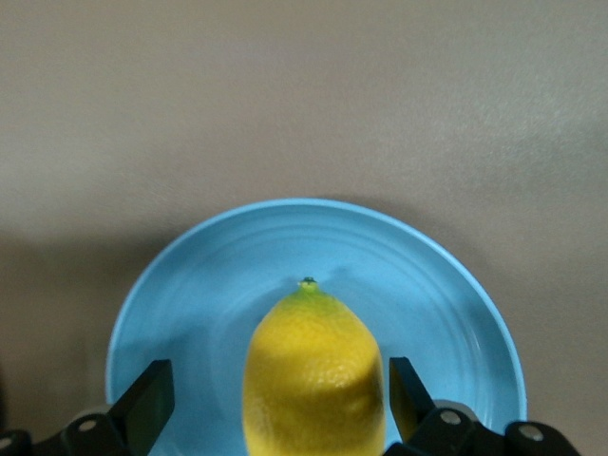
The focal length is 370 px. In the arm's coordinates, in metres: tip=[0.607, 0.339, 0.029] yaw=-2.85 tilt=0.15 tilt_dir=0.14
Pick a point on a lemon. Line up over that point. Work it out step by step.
Lemon: pixel (313, 366)
Spot straight below the gripper: (282, 363)
Offset right in the image ≈ 0.018 m
Offset up in the image ≈ 0.011 m
Image right, in the arm's axes = (cos(yaw), sin(yaw)) = (cos(-2.85), sin(-2.85)) = (-0.958, -0.287)
Image up, in the arm's axes = (-sin(yaw), cos(yaw)) = (0.287, -0.958)
Move = offset right × image right + offset up × image up = 0.018 × (-0.958, -0.287) + 0.011 × (0.287, -0.958) = (-0.014, -0.016) m
Target = tip + move = (0.607, 0.339) + (-0.014, -0.016) = (0.593, 0.323) m
Length of the move = √((-0.014)² + (-0.016)²) = 0.021 m
Lined up before moving (within 0.02 m)? 0.021 ≥ 0.02, so no
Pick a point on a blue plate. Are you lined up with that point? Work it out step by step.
Blue plate: pixel (193, 309)
Spot straight below the gripper: (282, 363)
Offset right in the image ≈ -0.050 m
Offset up in the image ≈ 0.017 m
Image right, in the arm's axes = (cos(yaw), sin(yaw)) = (cos(-2.85), sin(-2.85)) = (-0.958, -0.287)
Image up, in the arm's axes = (-sin(yaw), cos(yaw)) = (0.287, -0.958)
Move = offset right × image right + offset up × image up = -0.050 × (-0.958, -0.287) + 0.017 × (0.287, -0.958) = (0.053, -0.002) m
Target = tip + move = (0.607, 0.339) + (0.053, -0.002) = (0.660, 0.337) m
Length of the move = √(0.053² + (-0.002)²) = 0.053 m
Lined up (within 0.02 m)? 0.053 ≥ 0.02, so no
